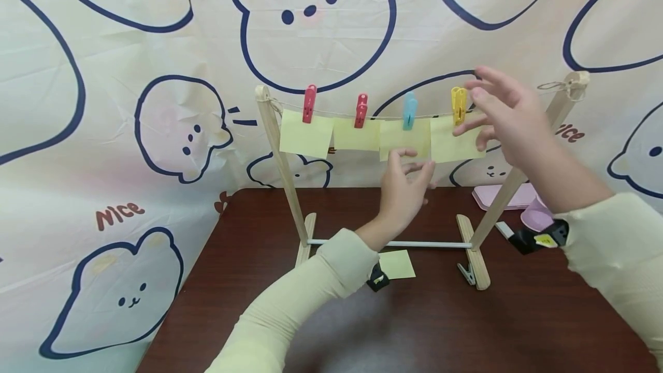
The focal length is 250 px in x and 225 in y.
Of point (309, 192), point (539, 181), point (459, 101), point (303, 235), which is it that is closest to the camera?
point (539, 181)

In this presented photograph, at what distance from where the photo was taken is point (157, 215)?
508 millimetres

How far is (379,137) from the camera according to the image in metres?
0.37

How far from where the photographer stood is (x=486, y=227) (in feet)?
1.76

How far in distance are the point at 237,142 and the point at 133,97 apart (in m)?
0.24

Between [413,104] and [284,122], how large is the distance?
0.595 feet

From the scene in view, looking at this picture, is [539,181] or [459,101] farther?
[459,101]

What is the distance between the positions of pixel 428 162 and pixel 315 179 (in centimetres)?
49.0

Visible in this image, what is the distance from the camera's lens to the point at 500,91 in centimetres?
28.5

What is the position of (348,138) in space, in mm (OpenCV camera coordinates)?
(18, -84, 391)

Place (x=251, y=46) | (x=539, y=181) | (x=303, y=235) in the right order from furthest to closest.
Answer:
(x=303, y=235) → (x=251, y=46) → (x=539, y=181)

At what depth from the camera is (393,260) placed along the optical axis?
1.982 ft

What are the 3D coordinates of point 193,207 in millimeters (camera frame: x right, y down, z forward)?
(-359, 56, 617)

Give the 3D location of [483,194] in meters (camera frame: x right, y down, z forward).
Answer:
(0.427, 0.024, 0.721)

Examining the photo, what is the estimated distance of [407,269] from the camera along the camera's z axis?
1.927 ft

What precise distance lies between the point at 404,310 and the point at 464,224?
11.98 inches

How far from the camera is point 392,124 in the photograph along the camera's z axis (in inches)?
14.21

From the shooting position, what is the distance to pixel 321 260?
0.31 metres

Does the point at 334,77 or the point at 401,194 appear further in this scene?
the point at 334,77

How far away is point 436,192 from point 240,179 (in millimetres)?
640

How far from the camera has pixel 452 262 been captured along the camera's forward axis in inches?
23.62

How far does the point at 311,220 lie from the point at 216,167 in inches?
12.10

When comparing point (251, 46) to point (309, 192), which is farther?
point (309, 192)
